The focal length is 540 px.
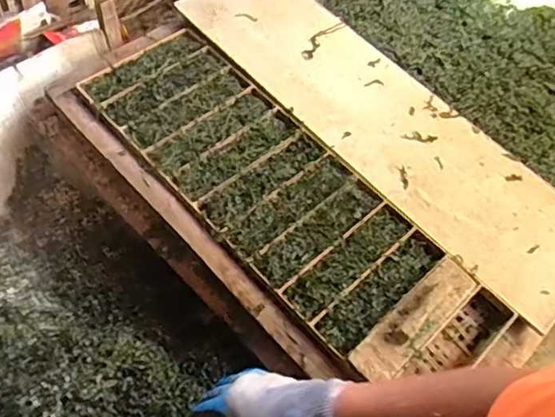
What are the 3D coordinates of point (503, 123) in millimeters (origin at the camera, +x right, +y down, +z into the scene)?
(404, -152, 965)

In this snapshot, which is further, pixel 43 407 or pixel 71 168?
pixel 71 168

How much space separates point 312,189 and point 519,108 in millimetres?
458

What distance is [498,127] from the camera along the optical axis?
95.9cm

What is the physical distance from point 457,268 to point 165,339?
17.21 inches

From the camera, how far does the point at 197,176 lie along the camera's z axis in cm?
80.6

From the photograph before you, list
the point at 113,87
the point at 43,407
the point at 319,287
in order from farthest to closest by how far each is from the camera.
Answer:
the point at 113,87, the point at 319,287, the point at 43,407

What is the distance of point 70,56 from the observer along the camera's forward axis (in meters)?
0.942

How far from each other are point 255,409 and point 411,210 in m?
0.416

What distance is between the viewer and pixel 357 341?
70.2 cm

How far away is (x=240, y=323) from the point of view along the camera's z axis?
0.747m

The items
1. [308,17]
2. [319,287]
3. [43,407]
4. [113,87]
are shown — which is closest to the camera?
[43,407]

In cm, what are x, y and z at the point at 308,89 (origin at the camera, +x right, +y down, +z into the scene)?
(5.1, -20.0, 90.9)

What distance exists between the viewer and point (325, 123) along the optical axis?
0.886 m

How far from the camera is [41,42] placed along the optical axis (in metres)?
0.957

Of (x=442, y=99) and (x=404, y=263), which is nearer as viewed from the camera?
(x=404, y=263)

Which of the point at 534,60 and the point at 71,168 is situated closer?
the point at 71,168

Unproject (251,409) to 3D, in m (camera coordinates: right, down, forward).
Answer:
(-0.025, 0.195, 0.527)

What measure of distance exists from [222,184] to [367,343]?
1.007 ft

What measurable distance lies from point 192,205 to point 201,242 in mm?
60

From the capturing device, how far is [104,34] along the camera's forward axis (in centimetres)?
95.1

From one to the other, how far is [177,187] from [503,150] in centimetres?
56.2

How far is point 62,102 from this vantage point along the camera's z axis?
87.0 cm
